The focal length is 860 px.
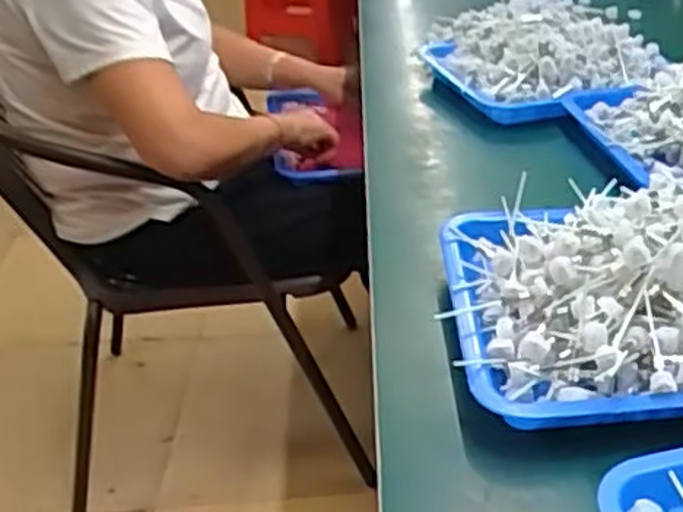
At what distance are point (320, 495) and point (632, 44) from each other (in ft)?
3.07

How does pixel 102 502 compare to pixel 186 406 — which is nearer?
pixel 102 502

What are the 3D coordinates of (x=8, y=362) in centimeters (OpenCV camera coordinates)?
(-69.8, 24.1, 205.8)

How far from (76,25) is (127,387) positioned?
103.9 cm

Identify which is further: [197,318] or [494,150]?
[197,318]

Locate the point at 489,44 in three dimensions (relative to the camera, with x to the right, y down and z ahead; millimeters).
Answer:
(187, -261, 1092)

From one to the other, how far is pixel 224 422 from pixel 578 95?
1.05m

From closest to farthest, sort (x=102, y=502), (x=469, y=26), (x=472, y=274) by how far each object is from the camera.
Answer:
(x=472, y=274)
(x=469, y=26)
(x=102, y=502)

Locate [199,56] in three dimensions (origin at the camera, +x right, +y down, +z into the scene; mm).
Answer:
(-187, -277, 1340)

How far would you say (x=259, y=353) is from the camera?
6.576 feet

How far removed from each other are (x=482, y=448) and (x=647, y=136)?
48.9 centimetres

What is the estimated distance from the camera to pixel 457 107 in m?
1.04

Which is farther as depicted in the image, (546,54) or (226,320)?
(226,320)

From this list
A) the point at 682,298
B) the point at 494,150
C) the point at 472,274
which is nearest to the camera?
the point at 682,298

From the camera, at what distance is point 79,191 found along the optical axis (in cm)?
135.1

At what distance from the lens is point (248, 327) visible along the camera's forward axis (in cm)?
197.2

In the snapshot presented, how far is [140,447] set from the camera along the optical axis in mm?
1790

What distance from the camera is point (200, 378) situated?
1.88m

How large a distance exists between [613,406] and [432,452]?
0.379 ft

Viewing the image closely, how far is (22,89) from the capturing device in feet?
4.21

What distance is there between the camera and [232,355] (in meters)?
1.99

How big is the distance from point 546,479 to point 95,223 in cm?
101.5

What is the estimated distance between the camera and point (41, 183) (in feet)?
4.49
